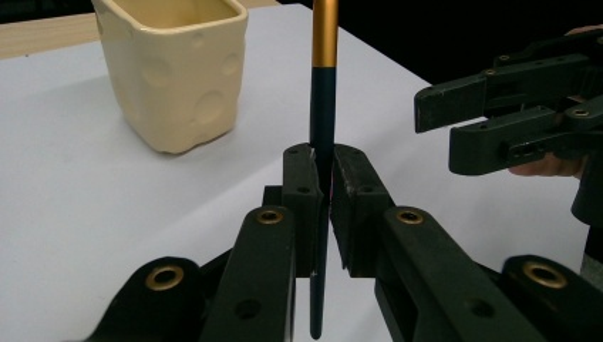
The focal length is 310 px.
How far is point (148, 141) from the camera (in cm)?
24.6
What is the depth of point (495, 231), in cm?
28.8
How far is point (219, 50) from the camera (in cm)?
20.9
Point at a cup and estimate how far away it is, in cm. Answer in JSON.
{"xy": [172, 40], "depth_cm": 17.9}
